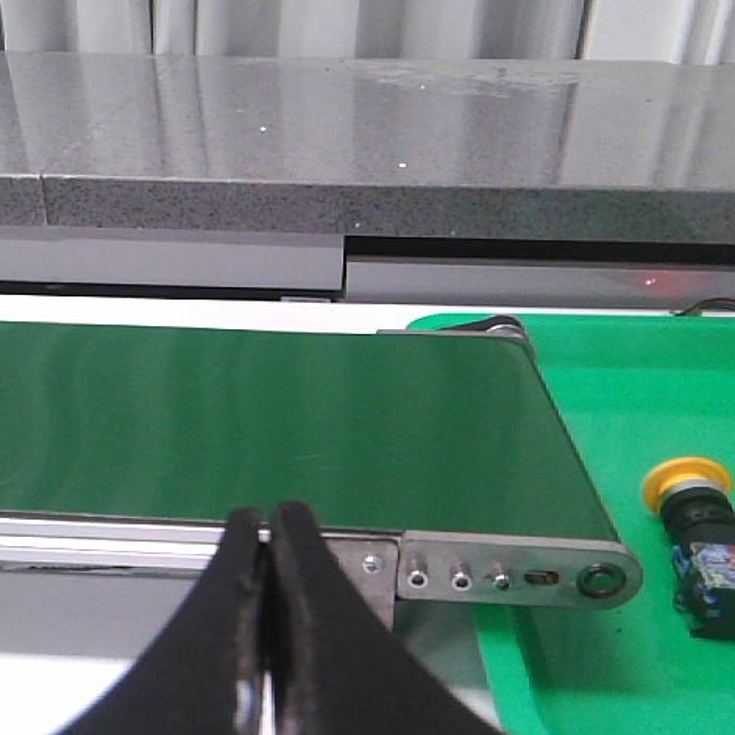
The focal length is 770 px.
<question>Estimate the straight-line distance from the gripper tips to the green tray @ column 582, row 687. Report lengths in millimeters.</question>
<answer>It's 229 mm.</answer>
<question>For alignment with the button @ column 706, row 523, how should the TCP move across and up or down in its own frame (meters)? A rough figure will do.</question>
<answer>Aligning the claw with the button @ column 706, row 523 in the gripper frame takes 0.18 m to the right and 0.11 m down.</answer>
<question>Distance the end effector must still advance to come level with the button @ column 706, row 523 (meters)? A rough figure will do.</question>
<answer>Roughly 0.19 m.</answer>
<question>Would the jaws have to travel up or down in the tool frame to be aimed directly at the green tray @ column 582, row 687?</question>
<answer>For pointing at the green tray @ column 582, row 687, the required vertical shift in the gripper's frame is down.</answer>
